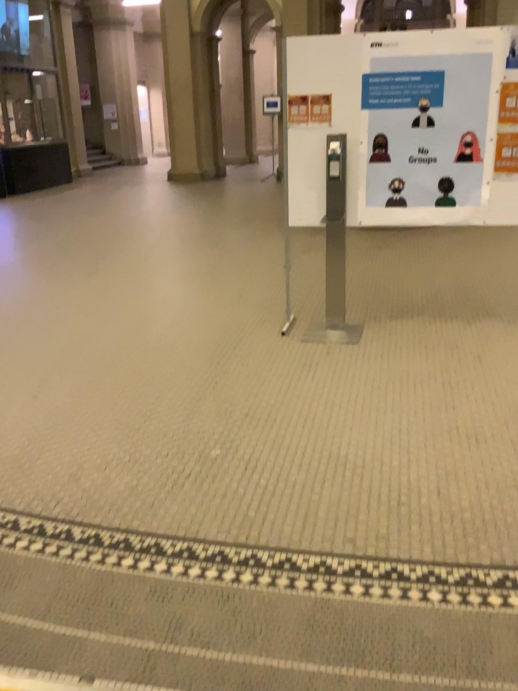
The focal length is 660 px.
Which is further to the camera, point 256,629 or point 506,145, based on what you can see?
point 506,145

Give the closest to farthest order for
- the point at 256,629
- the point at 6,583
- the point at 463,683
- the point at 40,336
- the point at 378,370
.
the point at 463,683 → the point at 256,629 → the point at 6,583 → the point at 378,370 → the point at 40,336

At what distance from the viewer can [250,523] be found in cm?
259

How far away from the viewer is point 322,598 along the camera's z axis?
2.19 metres

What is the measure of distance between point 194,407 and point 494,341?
7.10 ft

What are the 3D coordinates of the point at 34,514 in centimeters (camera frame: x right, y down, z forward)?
(-91, 68, 271)

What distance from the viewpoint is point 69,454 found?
317 centimetres

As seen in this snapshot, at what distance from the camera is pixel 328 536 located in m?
2.49

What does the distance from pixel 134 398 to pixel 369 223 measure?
76.3 inches

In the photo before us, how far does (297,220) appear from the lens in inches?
178

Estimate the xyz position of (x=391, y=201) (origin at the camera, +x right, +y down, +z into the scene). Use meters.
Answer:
(0.89, -0.96, 4.42)

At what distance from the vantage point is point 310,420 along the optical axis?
3438 millimetres

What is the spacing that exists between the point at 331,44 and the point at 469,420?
8.19ft

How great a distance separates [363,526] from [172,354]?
212cm

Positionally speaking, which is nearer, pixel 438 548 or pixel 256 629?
pixel 256 629

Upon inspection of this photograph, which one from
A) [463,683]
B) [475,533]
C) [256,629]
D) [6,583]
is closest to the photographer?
[463,683]

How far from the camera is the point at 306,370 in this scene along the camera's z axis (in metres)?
4.08

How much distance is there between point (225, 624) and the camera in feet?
6.90

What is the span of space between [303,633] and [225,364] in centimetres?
230

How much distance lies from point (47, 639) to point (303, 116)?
3441mm

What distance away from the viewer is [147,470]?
3.01 metres

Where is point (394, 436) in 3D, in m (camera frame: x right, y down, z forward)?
(0.66, 0.44, 3.25)
